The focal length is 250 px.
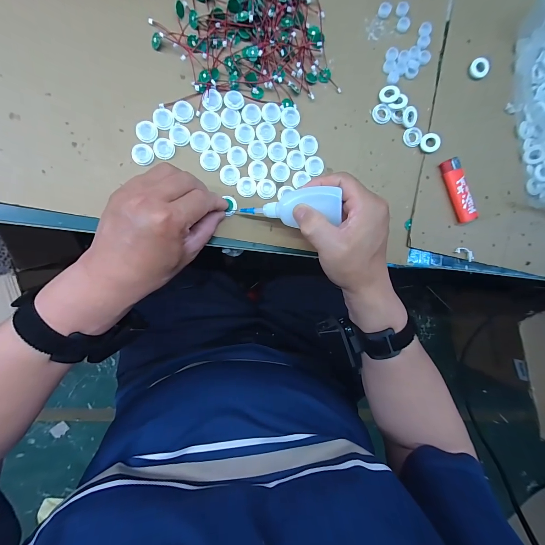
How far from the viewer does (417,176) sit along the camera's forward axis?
12.64 inches

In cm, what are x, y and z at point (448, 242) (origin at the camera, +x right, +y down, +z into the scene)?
(23.0, -3.9, 33.2)

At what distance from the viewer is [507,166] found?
1.076ft

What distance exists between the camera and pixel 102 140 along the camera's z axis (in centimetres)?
28.0

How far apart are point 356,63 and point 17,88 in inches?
14.79

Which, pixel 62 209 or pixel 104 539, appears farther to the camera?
pixel 62 209

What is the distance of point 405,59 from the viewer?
309 millimetres

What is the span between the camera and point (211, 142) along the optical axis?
0.291 meters

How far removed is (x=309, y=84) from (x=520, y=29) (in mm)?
277

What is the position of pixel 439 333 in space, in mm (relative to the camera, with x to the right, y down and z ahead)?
(747, 274, 1134)

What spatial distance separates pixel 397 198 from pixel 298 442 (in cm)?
30.5

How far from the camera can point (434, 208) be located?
12.52 inches

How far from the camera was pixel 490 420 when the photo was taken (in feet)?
4.011

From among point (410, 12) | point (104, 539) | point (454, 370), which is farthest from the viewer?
point (454, 370)

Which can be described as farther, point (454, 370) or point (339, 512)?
point (454, 370)

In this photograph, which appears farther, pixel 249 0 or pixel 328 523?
pixel 249 0

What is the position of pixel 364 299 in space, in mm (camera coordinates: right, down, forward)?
(93, 27, 257)

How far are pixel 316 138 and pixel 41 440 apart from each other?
53.51 inches

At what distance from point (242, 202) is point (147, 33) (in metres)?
0.206

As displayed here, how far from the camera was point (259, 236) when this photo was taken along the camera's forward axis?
305 mm

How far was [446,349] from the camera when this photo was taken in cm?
114.1

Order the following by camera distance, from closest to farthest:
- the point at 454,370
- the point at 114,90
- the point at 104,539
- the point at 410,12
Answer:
the point at 104,539 < the point at 114,90 < the point at 410,12 < the point at 454,370

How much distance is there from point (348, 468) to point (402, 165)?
0.344 metres
